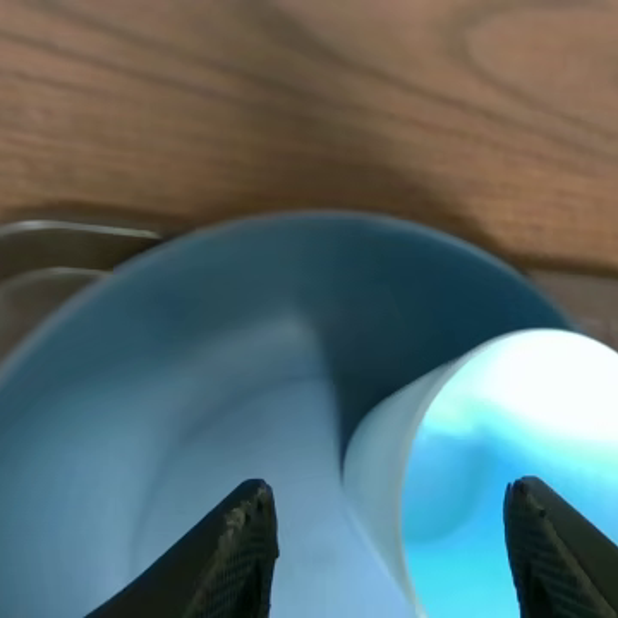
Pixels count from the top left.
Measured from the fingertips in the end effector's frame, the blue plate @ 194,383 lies 6.2 cm left, 2.7 cm down and 7.8 cm forward.
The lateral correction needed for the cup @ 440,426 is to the right.
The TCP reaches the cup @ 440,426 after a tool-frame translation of 1.7 cm right, 4.9 cm down and 8.5 cm forward.
